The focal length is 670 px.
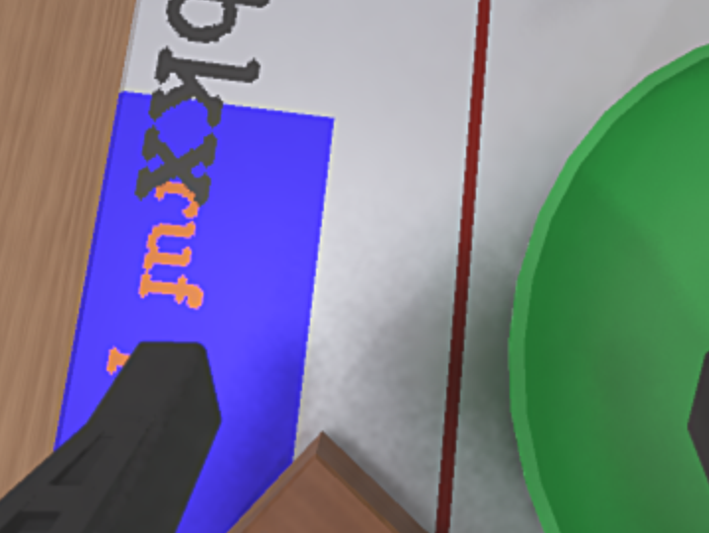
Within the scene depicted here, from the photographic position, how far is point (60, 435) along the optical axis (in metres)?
0.178

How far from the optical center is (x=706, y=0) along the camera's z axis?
192 millimetres

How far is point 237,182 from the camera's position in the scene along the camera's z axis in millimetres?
185

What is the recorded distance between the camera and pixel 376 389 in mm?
179

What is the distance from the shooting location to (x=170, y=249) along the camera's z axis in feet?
0.600

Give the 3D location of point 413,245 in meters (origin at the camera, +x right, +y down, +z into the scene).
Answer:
(0.017, -0.006, 0.183)

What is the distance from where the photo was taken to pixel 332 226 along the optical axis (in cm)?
18.4

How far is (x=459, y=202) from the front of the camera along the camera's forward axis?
0.185 metres

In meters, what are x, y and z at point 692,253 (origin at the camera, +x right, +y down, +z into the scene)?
(0.096, -0.004, 0.179)

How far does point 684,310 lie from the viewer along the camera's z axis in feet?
0.582

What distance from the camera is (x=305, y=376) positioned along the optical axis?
179 mm
